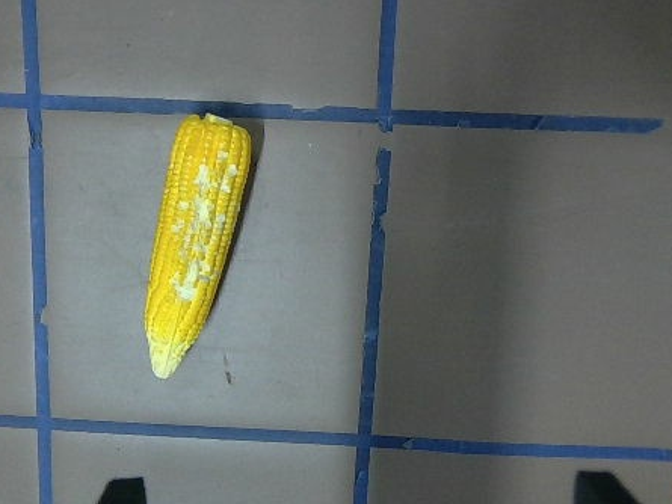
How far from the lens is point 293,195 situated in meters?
0.485

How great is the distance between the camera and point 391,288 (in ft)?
1.645

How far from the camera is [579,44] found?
46.4cm

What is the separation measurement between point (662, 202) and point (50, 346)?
44.7 centimetres

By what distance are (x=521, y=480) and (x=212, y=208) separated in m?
0.311

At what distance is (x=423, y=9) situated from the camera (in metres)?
0.457

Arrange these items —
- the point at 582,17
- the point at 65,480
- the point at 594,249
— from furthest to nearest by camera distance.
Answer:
the point at 65,480 > the point at 594,249 > the point at 582,17

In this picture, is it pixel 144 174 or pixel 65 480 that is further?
pixel 65 480

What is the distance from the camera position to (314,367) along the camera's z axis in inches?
20.26

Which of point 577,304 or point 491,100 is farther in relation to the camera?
point 577,304

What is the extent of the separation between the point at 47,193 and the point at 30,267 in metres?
0.056

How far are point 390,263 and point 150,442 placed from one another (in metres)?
0.227

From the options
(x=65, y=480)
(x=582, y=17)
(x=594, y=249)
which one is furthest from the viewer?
(x=65, y=480)

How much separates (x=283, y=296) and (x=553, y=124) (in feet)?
0.723

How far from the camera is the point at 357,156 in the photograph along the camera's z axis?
0.479 metres

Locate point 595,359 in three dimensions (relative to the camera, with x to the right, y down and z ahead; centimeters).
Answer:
(18.7, 7.8, 51.5)

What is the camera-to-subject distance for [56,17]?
45.4 centimetres

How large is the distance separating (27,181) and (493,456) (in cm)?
39.3

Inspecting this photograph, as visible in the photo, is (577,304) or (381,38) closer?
(381,38)

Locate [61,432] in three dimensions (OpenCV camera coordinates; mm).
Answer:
(-209, 137, 524)

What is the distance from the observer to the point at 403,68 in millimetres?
466

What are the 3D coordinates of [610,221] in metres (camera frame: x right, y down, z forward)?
(0.189, -0.022, 0.491)

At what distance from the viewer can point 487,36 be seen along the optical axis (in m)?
0.462
